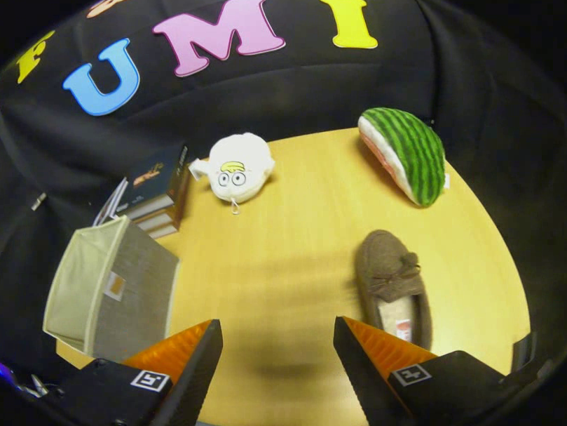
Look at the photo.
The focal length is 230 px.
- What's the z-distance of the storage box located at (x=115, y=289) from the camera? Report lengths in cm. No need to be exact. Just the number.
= 25
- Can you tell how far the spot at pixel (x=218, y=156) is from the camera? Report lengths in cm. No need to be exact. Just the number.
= 50
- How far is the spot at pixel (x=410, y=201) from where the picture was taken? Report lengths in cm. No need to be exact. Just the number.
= 42
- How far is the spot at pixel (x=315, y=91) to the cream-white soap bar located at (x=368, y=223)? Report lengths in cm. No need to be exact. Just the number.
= Not in view.
